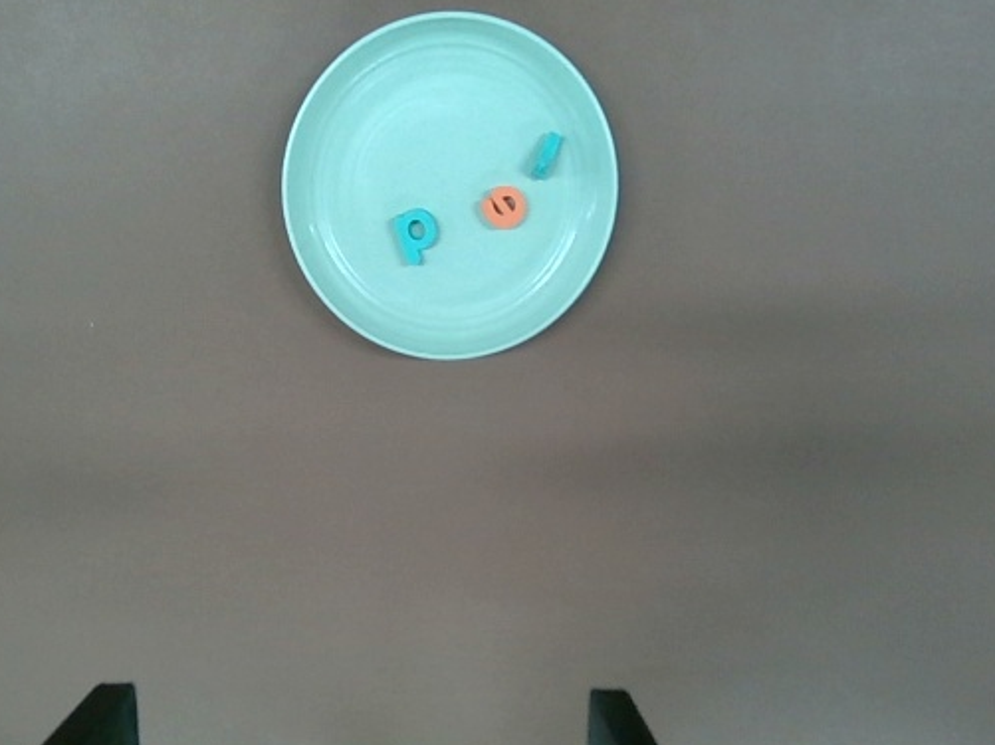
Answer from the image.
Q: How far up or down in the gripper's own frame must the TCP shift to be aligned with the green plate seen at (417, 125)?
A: Up 20.5 cm.
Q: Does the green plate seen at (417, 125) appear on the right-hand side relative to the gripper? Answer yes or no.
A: Yes.
